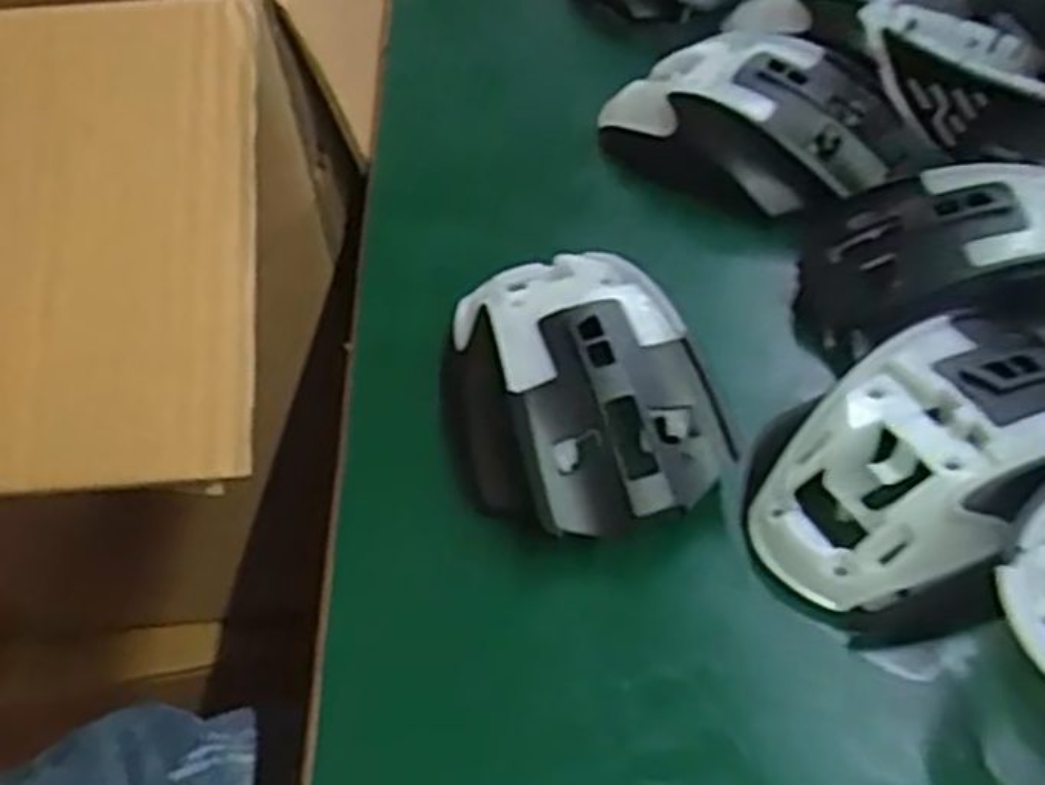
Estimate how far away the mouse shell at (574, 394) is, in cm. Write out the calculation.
Opposite edges: (520, 266), (619, 534)
True size ≈ 8.3 cm
Size in the image = sqrt((619 - 520)^2 + (534 - 266)^2) = 286 px
Focal length ≈ 1050 px
Depth = focal length * true size / size in the image = 1050 * 8.3 / 286 = 30.5 cm
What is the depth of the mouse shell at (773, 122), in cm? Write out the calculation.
Opposite edges: (598, 115), (947, 162)
True size ≈ 13.2 cm
Size in the image = sqrt((947 - 598)^2 + (162 - 115)^2) = 352 px
Depth = focal length * true size / size in the image = 1050 * 13.2 / 352 = 39.4 cm
